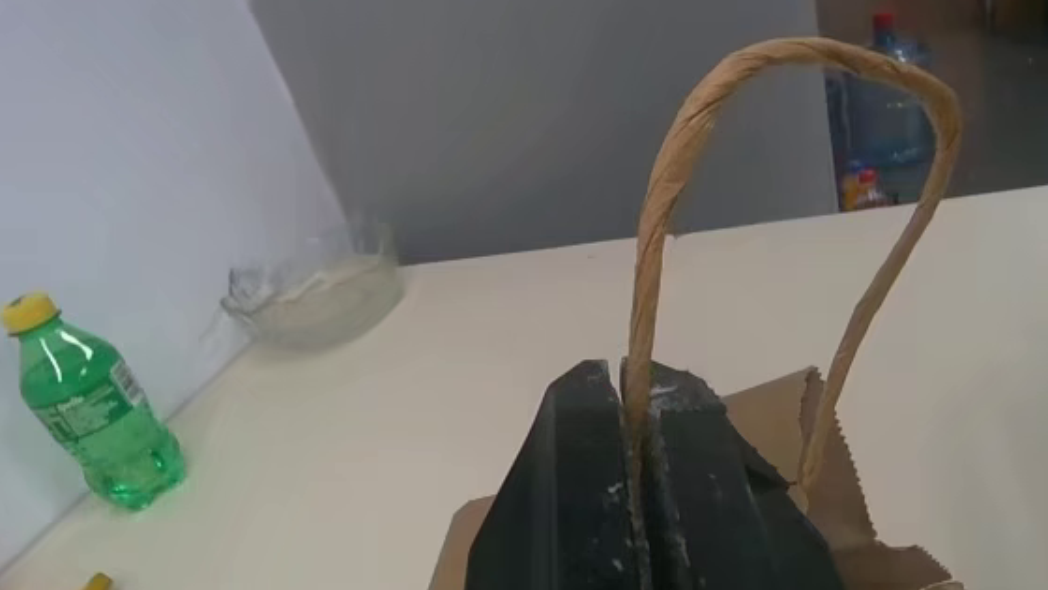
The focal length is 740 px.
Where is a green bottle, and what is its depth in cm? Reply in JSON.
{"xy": [81, 388], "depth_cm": 48.4}
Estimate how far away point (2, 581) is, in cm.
49.7
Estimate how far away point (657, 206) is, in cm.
8.4
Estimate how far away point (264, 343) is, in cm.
68.5
